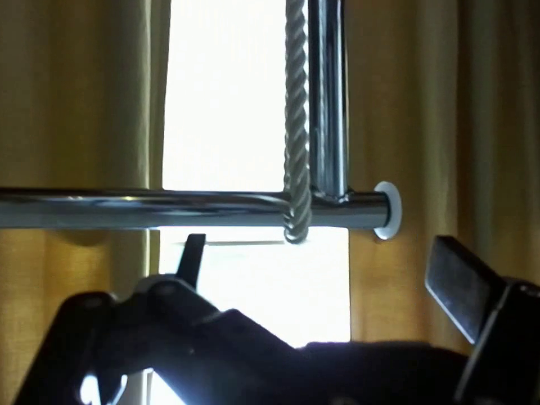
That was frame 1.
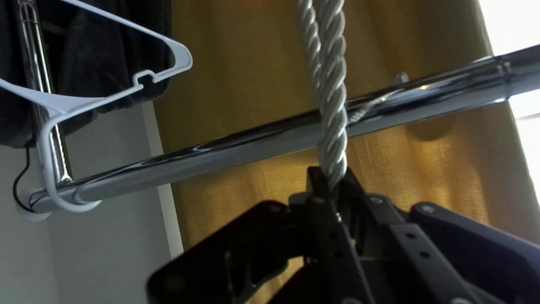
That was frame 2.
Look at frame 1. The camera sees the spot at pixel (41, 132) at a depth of 78.0 cm.
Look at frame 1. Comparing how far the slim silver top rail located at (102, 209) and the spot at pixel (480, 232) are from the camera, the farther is the spot at pixel (480, 232).
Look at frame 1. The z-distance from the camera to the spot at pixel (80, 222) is 23.7 cm.
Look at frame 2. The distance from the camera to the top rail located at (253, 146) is 21.2 cm.
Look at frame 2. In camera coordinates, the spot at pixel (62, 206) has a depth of 29.5 cm.
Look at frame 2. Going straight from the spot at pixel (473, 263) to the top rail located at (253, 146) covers 14.1 cm.
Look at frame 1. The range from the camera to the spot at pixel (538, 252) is 102.0 cm.
